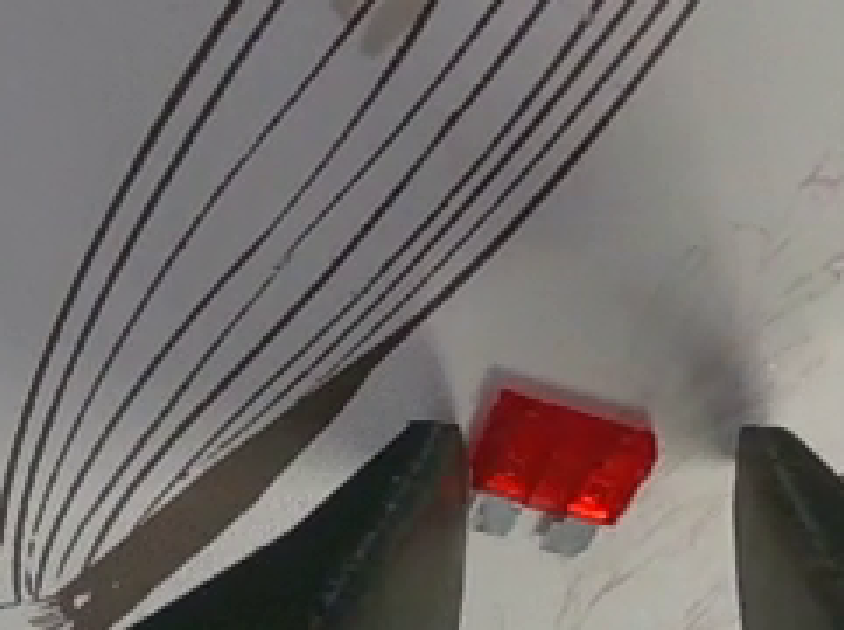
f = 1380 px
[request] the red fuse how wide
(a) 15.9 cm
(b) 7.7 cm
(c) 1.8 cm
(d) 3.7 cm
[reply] c
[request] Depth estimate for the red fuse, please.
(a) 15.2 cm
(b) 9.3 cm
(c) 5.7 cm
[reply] a
